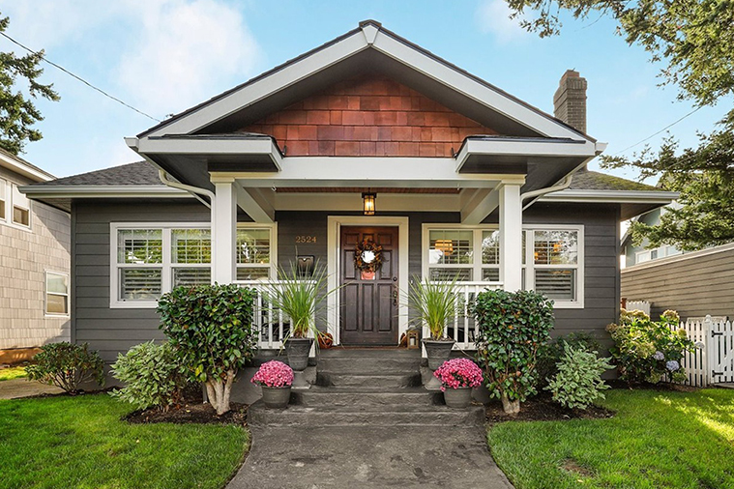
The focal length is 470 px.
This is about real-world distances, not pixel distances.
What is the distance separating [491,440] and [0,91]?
1695 centimetres

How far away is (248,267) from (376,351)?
106 inches

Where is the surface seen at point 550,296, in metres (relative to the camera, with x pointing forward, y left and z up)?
(7.75, -3.02, -0.85)

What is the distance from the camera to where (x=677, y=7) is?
8.28 m

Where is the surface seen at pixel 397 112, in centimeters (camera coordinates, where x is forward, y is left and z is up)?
(538, -35, 150)

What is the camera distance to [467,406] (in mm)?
4861

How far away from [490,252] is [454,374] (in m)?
3.39

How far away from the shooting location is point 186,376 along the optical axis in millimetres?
4943

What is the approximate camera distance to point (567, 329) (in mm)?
7607

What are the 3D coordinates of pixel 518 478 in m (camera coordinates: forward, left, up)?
(3.49, -1.12, -1.73)

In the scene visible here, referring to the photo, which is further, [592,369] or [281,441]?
[592,369]

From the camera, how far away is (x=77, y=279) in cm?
756

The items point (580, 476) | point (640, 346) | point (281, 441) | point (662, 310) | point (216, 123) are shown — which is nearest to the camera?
point (580, 476)

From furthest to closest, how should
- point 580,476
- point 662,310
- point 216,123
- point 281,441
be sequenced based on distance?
point 662,310
point 216,123
point 281,441
point 580,476

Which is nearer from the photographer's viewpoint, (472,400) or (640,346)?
(472,400)

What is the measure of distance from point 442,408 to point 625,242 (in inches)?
651

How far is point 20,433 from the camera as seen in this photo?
4.69m

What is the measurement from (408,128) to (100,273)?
549cm

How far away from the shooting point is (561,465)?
12.2 ft

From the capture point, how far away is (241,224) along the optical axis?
302 inches

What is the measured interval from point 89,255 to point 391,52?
5776 millimetres

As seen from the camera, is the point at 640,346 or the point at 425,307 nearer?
the point at 425,307

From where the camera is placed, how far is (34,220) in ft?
37.6
